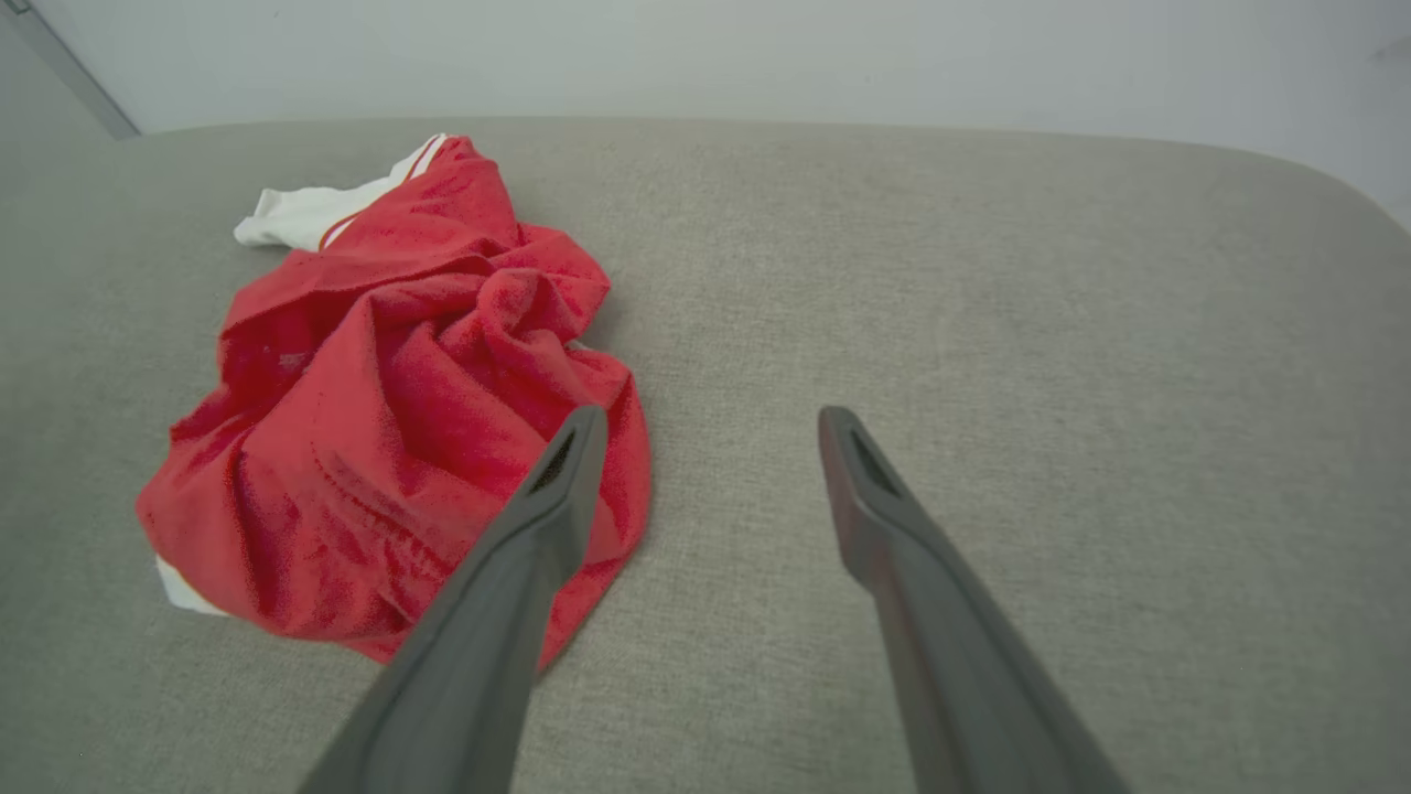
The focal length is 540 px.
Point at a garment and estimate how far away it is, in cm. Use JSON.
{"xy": [374, 407], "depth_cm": 14.3}
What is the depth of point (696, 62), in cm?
51.8
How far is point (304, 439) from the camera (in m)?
0.143
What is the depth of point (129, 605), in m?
0.193
